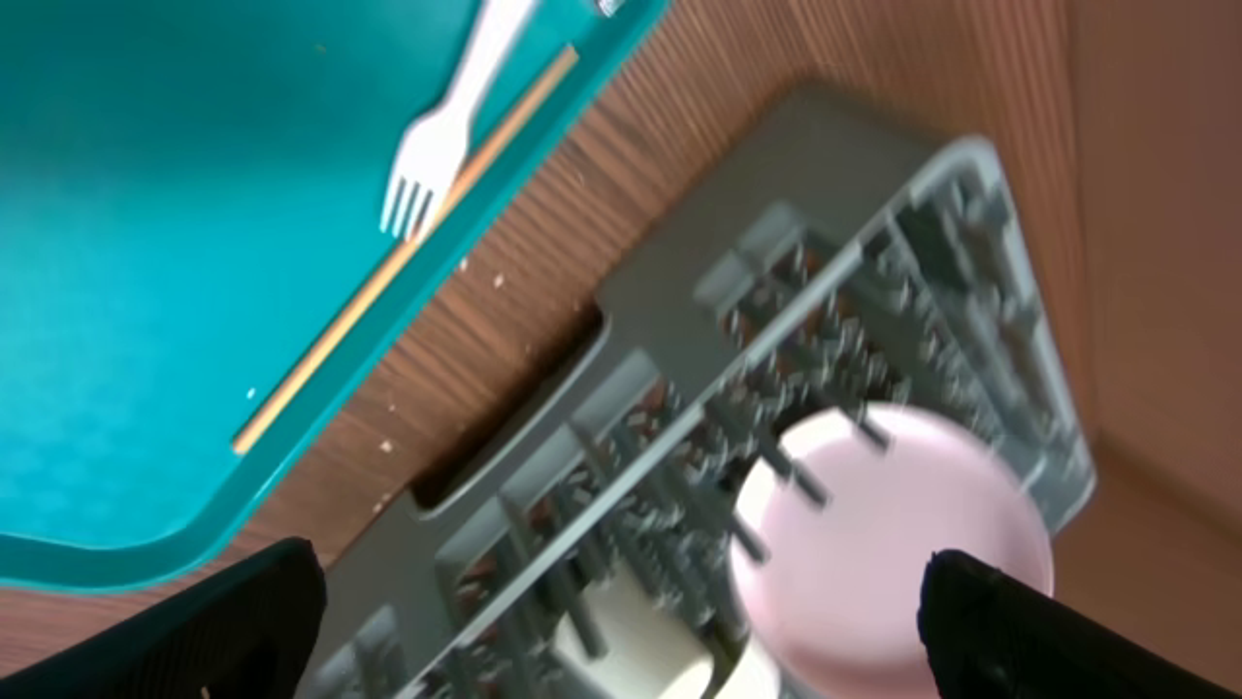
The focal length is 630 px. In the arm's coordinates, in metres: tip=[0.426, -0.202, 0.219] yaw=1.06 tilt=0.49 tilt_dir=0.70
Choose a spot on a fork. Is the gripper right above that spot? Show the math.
Fork: pixel (433, 146)
Going straight down, the gripper lands at: (382, 147)
Offset right in the picture ≈ 0.019 m
Offset up in the picture ≈ 0.000 m
Picture right, in the arm's axes = (cos(yaw), sin(yaw)) = (cos(1.06), sin(1.06)) = (0.489, 0.872)
Picture up, in the arm's axes = (-sin(yaw), cos(yaw)) = (-0.872, 0.489)
Move = offset right × picture right + offset up × picture up = 0.019 × (0.489, 0.872) + 0.000 × (-0.872, 0.489) = (0.009, 0.017) m
Goal = tip + move = (0.426, -0.202) + (0.009, 0.017) = (0.435, -0.185) m
Length of the move = √(0.009² + 0.017²) = 0.019 m
Lined up (within 0.02 m)? 0.019 < 0.02, so yes
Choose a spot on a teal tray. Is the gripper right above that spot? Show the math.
Teal tray: pixel (204, 117)
Going straight down, the gripper lands at: (382, 147)
Offset right in the picture ≈ -0.059 m
Offset up in the picture ≈ 0.019 m
Picture right, in the arm's axes = (cos(yaw), sin(yaw)) = (cos(1.06), sin(1.06)) = (0.489, 0.872)
Picture up, in the arm's axes = (-sin(yaw), cos(yaw)) = (-0.872, 0.489)
Move = offset right × picture right + offset up × picture up = -0.059 × (0.489, 0.872) + 0.019 × (-0.872, 0.489) = (-0.045, -0.042) m
Goal = tip + move = (0.426, -0.202) + (-0.045, -0.042) = (0.381, -0.244) m
Length of the move = √((-0.045)² + (-0.042)²) = 0.062 m
Lined up (within 0.02 m)? 0.062 ≥ 0.02, so no
